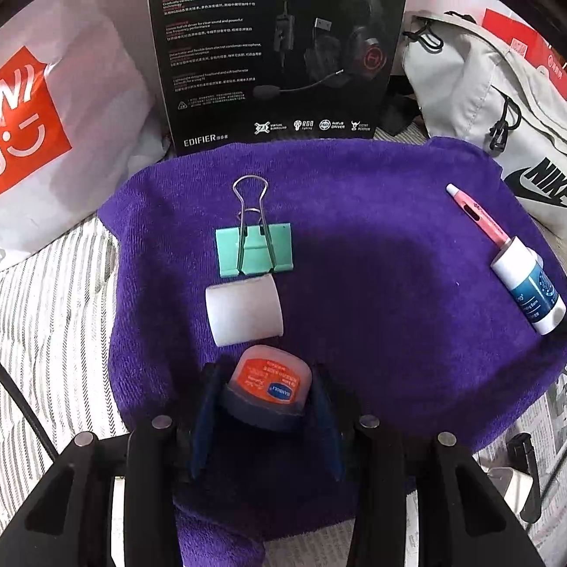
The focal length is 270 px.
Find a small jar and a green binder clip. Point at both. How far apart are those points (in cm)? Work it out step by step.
Small jar: at (265, 394), depth: about 10.3 cm
Green binder clip: at (258, 249), depth: about 14.3 cm
Offset across the image: about 6.6 cm
Depth offset = 14.3 - 10.3 = 4.0 cm
Distance = sqrt(offset across the image^2 + depth offset^2) = sqrt(6.6^2 + 4.0^2) = 7.7 cm
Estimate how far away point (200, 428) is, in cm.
7.7
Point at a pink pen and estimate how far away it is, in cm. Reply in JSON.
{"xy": [461, 197], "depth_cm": 18.2}
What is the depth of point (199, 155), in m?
0.155
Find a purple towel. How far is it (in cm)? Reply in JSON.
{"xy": [394, 296], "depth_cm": 14.5}
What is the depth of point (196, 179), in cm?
15.9
